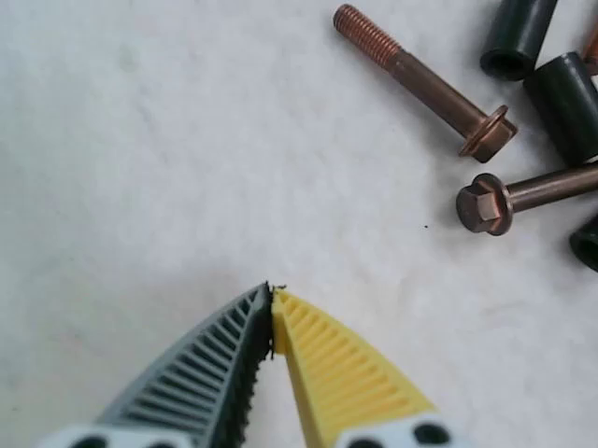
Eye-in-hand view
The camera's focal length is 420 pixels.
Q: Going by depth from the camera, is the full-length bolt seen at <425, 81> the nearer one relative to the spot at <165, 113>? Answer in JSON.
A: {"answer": true}
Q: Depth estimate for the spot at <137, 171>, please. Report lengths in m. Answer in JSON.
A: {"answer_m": 0.166}
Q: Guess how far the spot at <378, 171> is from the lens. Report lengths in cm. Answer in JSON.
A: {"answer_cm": 15.6}
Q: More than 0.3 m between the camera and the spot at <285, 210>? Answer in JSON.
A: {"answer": false}
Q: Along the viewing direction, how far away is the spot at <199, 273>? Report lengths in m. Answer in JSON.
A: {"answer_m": 0.154}
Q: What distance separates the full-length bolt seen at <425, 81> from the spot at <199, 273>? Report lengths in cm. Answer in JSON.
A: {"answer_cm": 10.6}
